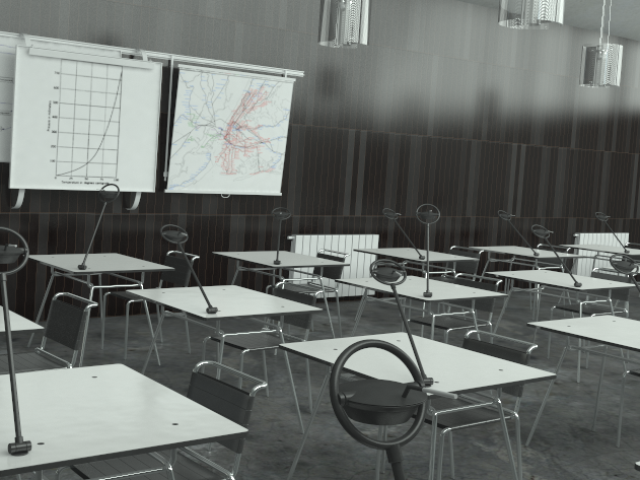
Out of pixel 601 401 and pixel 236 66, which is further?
pixel 236 66

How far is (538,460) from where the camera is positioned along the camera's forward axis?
450 centimetres

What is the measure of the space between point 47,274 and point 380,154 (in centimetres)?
361

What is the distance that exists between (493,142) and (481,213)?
0.83 metres

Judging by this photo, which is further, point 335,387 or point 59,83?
point 59,83

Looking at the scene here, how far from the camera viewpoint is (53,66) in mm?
6933

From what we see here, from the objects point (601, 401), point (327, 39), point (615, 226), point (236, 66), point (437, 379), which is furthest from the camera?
point (615, 226)

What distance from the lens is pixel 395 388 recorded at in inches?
44.3

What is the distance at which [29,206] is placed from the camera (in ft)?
23.5

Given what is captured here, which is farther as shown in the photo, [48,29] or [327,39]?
[48,29]

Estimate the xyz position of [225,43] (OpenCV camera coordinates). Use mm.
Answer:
(-847, -1770, 8053)

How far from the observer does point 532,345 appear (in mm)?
3795

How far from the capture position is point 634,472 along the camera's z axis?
4389 mm

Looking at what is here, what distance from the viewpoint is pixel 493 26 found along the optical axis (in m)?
10.1

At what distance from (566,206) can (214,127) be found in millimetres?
5190

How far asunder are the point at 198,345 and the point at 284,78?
278 cm

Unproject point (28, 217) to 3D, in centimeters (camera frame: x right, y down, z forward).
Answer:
(-230, -18, 718)

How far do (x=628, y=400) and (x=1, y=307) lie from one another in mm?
3848

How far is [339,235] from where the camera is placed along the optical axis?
8959 mm

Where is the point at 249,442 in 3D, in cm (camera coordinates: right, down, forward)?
(-35, 101, 456)

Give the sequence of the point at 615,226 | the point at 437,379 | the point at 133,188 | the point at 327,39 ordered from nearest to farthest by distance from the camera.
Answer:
the point at 437,379 < the point at 327,39 < the point at 133,188 < the point at 615,226

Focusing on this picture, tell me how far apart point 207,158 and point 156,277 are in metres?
1.13

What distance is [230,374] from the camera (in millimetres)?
5912
